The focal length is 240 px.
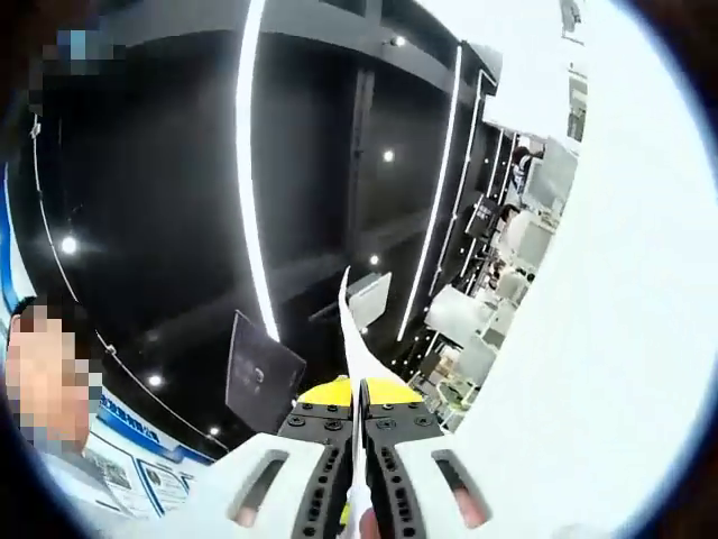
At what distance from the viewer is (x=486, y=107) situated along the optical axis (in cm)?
411.1

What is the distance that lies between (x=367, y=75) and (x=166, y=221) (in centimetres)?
267.2

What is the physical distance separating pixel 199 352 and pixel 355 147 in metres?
3.140

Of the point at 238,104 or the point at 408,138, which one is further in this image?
the point at 408,138

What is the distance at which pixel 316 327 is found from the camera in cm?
363.9

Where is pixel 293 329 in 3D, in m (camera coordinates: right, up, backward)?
(-0.960, -0.831, -3.286)

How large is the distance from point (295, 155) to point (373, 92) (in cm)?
132.3

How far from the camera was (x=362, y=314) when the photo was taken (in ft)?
12.410

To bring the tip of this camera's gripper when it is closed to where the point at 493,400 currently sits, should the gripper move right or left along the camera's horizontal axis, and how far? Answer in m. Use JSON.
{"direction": "right", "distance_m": 0.310}

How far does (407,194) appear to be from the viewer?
3.713 meters

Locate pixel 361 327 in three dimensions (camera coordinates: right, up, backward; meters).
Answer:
(0.042, -0.934, -3.960)

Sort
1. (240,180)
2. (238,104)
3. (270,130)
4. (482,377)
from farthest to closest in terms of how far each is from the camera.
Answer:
1. (482,377)
2. (270,130)
3. (240,180)
4. (238,104)

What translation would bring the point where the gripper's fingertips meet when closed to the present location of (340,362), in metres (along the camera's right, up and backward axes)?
(-0.400, -1.797, -4.513)

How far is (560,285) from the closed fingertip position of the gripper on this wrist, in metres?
0.503

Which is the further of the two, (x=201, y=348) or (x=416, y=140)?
(x=416, y=140)

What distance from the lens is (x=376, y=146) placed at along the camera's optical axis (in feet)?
9.098

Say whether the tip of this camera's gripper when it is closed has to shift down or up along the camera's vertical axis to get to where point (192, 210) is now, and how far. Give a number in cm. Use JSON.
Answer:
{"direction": "up", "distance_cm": 61.5}

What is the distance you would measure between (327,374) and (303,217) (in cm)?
331.6

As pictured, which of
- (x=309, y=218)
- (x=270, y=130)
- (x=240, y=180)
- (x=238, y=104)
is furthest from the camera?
(x=309, y=218)

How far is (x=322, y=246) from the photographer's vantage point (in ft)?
9.786

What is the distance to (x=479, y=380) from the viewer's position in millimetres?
2138

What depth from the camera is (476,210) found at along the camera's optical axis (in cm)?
274.5

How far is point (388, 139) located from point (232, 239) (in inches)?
92.67

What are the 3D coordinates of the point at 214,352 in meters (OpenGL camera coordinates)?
(-1.824, -1.004, -2.464)

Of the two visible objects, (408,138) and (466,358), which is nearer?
(466,358)

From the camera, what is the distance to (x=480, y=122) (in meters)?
4.377

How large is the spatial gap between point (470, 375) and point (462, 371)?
121 millimetres
